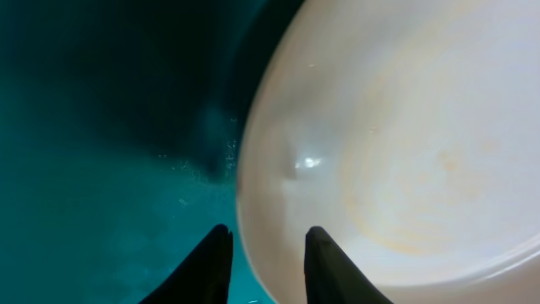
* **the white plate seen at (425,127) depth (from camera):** 0.113 m.
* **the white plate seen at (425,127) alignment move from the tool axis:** 0.057 m to the right, 0.023 m up.
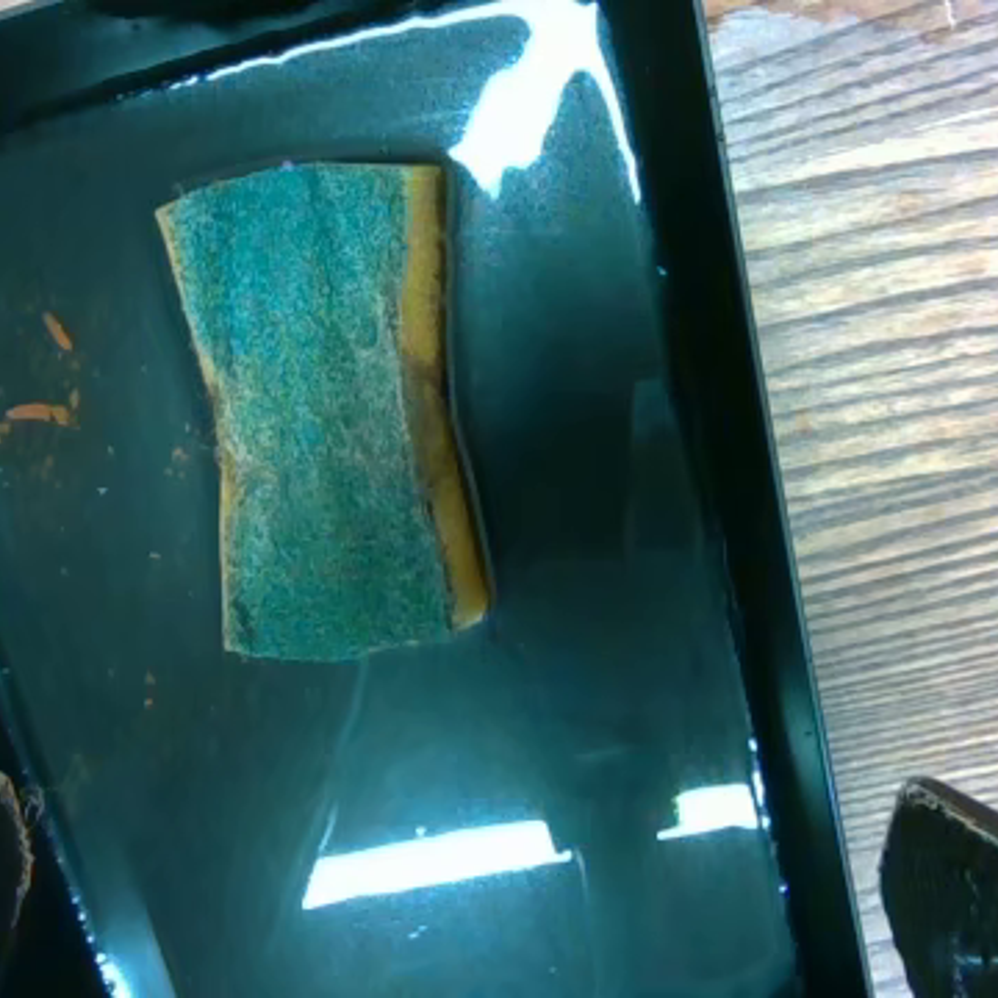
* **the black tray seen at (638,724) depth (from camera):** 0.210 m.
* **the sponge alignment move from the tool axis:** 0.023 m to the left, 0.013 m up.
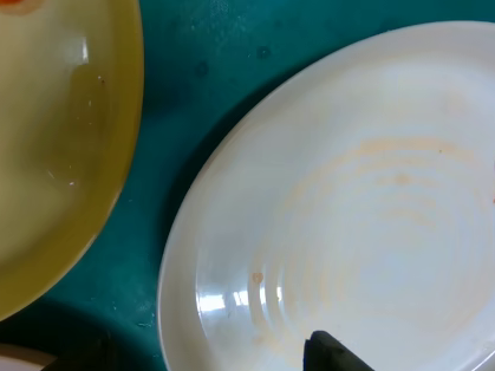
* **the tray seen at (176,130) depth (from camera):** 0.133 m.
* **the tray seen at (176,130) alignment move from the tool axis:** 0.011 m to the left, 0.039 m up.
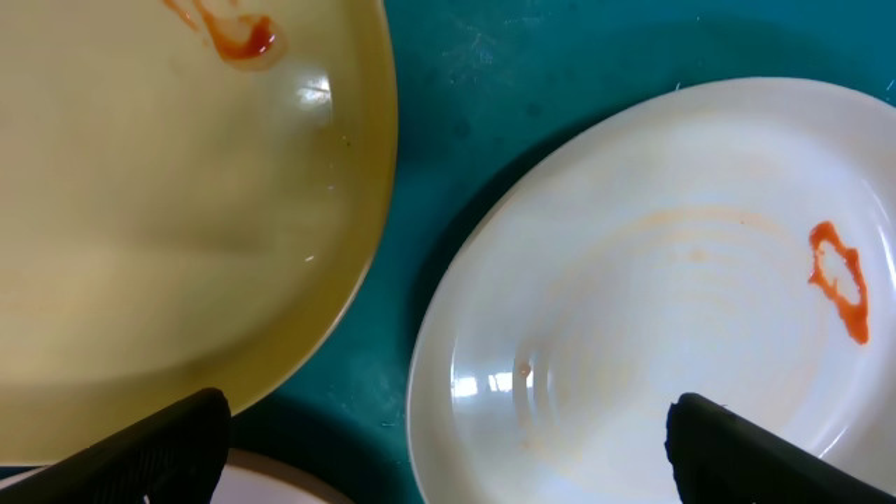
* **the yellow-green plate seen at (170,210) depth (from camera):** 0.121 m.
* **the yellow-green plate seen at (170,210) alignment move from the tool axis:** 0.074 m to the left, 0.029 m up.
